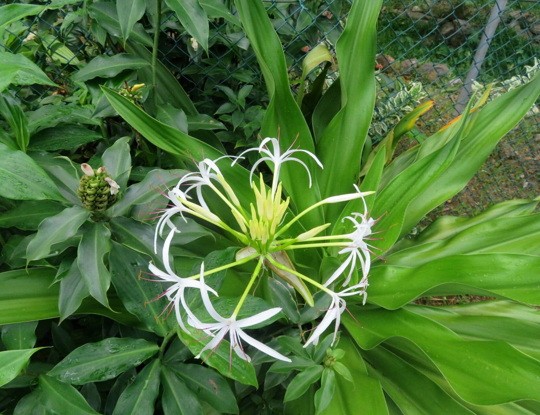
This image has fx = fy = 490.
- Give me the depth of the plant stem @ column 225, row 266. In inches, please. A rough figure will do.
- 22 in
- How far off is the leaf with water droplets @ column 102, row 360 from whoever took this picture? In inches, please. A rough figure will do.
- 25 in
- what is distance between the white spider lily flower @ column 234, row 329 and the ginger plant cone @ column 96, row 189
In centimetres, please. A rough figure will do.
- 27 cm
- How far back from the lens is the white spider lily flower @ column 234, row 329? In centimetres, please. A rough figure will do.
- 51 cm
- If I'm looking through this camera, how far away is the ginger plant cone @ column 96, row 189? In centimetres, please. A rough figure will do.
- 64 cm
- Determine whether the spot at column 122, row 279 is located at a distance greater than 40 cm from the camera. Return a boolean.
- true
